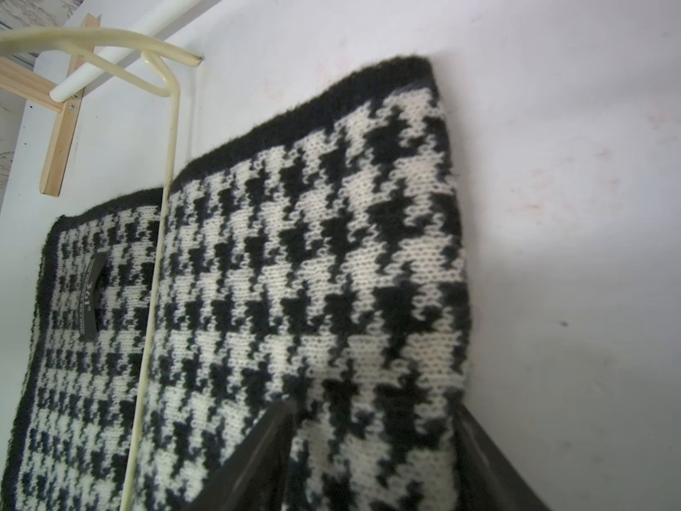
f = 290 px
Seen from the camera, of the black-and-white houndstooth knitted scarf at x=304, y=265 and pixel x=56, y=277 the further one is pixel x=56, y=277.
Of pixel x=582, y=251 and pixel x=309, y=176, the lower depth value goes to pixel x=582, y=251.
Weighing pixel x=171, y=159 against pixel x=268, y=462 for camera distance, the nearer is pixel x=268, y=462.
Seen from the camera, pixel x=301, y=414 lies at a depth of 10 centimeters.
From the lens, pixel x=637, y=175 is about 8 centimeters away.
